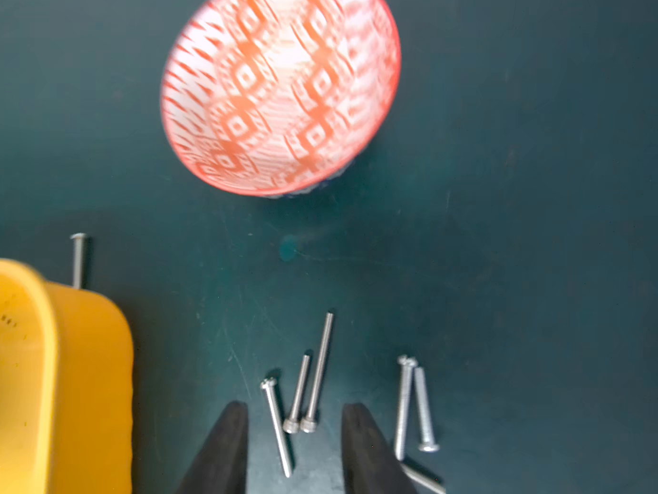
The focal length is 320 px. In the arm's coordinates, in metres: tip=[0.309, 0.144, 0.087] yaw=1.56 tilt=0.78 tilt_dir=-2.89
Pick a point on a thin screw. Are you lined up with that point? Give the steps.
Thin screw: at (270, 382)
Spot straight below the gripper: (323, 389)
Error right in the picture ≈ -0.028 m
Error up in the picture ≈ 0.002 m
Picture right, in the arm's axes = (cos(yaw), sin(yaw)) = (cos(1.56), sin(1.56)) = (0.011, 1.000)
Picture up, in the arm's axes = (-sin(yaw), cos(yaw)) = (-1.000, 0.011)
Move = error right · picture right + error up · picture up = -0.028 · (0.011, 1.000) + 0.002 · (-1.000, 0.011) = (-0.002, -0.028) m
Target = tip + move = (0.309, 0.144) + (-0.002, -0.028) = (0.307, 0.116) m
Distance to move = √((-0.002)² + (-0.028)²) = 0.028 m
Lined up (within 0.02 m)? 0.028 ≥ 0.02, so no
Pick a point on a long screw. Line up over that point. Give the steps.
Long screw: at (428, 446)
Spot straight below the gripper: (323, 389)
Error right in the picture ≈ 0.048 m
Error up in the picture ≈ -0.021 m
Picture right, in the arm's axes = (cos(yaw), sin(yaw)) = (cos(1.56), sin(1.56)) = (0.011, 1.000)
Picture up, in the arm's axes = (-sin(yaw), cos(yaw)) = (-1.000, 0.011)
Move = error right · picture right + error up · picture up = 0.048 · (0.011, 1.000) + (-0.021) · (-1.000, 0.011) = (0.022, 0.048) m
Target = tip + move = (0.309, 0.144) + (0.022, 0.048) = (0.331, 0.192) m
Distance to move = √(0.022² + 0.048²) = 0.053 m
Already lined up (within 0.02 m)? 0.053 ≥ 0.02, so no
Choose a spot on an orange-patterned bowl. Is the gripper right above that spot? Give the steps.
Orange-patterned bowl: at (279, 85)
Spot straight below the gripper: (323, 389)
Error right in the picture ≈ -0.021 m
Error up in the picture ≈ 0.163 m
Picture right, in the arm's axes = (cos(yaw), sin(yaw)) = (cos(1.56), sin(1.56)) = (0.011, 1.000)
Picture up, in the arm's axes = (-sin(yaw), cos(yaw)) = (-1.000, 0.011)
Move = error right · picture right + error up · picture up = -0.021 · (0.011, 1.000) + 0.163 · (-1.000, 0.011) = (-0.163, -0.019) m
Target = tip + move = (0.309, 0.144) + (-0.163, -0.019) = (0.146, 0.125) m
Distance to move = √((-0.163)² + (-0.019)²) = 0.164 m
Lined up (within 0.02 m)? 0.164 ≥ 0.02, so no
